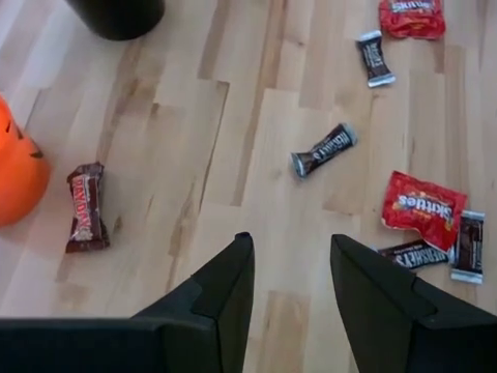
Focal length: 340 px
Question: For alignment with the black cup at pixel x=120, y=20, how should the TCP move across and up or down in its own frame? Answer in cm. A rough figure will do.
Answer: 18 to the left, 11 up

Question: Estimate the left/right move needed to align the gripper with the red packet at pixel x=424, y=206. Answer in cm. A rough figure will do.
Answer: 16 to the right

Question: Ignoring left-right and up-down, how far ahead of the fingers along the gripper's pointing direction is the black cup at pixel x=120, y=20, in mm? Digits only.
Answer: 351

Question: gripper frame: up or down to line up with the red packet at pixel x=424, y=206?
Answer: down

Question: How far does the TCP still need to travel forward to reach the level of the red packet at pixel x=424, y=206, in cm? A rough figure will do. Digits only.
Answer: 23

